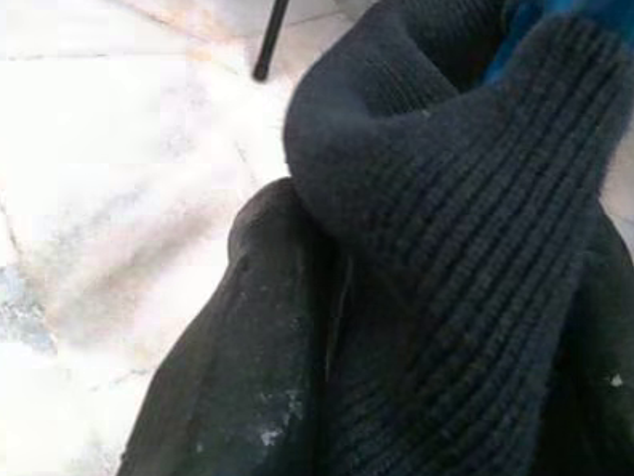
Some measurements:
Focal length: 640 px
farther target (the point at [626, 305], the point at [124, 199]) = the point at [124, 199]
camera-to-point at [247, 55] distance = 102.7 cm
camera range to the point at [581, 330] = 6.1 cm
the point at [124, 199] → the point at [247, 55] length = 32.2 cm
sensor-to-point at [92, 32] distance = 98.4 cm
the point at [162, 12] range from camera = 103.2 cm
